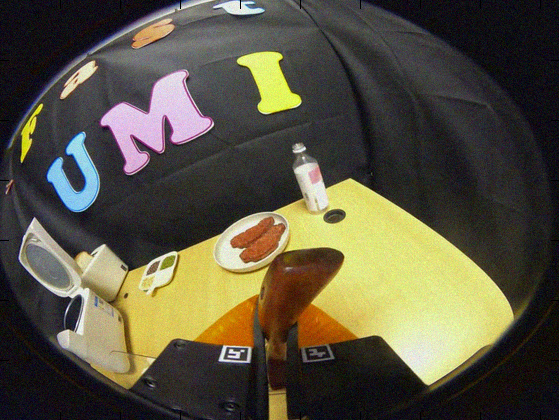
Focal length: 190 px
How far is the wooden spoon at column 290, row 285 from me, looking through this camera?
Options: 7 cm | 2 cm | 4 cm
7 cm
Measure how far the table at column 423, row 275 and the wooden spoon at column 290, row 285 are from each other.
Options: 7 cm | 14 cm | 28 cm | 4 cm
28 cm
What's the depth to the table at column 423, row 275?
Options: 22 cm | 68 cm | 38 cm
22 cm
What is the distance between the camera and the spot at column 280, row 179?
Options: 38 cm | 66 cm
66 cm
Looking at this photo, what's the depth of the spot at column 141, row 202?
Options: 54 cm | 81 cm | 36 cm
54 cm
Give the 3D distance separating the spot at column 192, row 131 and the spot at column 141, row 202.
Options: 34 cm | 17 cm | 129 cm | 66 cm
34 cm
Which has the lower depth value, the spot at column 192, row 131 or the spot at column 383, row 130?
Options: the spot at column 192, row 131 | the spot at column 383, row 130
the spot at column 192, row 131
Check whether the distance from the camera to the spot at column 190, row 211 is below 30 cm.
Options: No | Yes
No
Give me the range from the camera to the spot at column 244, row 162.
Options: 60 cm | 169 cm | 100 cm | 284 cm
60 cm
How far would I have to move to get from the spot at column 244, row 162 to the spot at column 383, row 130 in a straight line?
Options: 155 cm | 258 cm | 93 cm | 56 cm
56 cm
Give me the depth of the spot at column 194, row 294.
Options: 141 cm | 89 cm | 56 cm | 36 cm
36 cm
